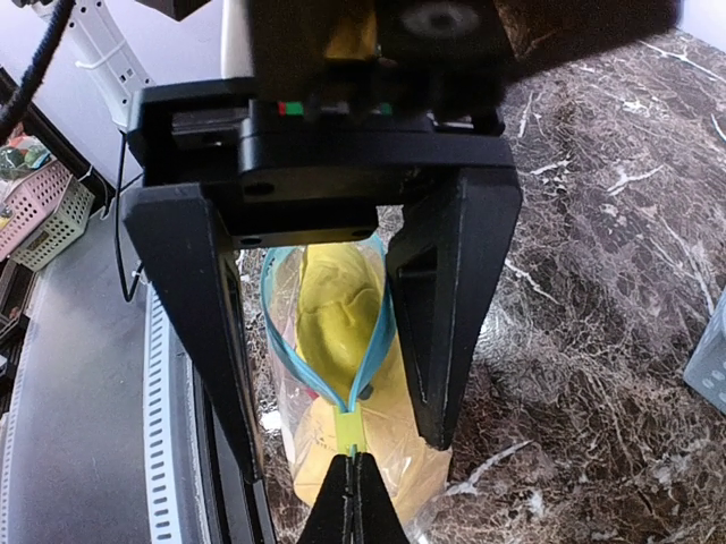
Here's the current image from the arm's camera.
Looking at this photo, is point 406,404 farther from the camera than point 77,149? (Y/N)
N
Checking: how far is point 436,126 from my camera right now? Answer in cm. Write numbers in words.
Ten centimetres
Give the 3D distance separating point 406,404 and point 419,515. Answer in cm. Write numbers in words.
Eleven centimetres
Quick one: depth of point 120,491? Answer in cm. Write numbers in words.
Twenty-eight centimetres
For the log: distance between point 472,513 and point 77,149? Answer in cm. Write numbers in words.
Eighty-two centimetres
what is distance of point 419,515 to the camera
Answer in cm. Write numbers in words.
Twenty centimetres
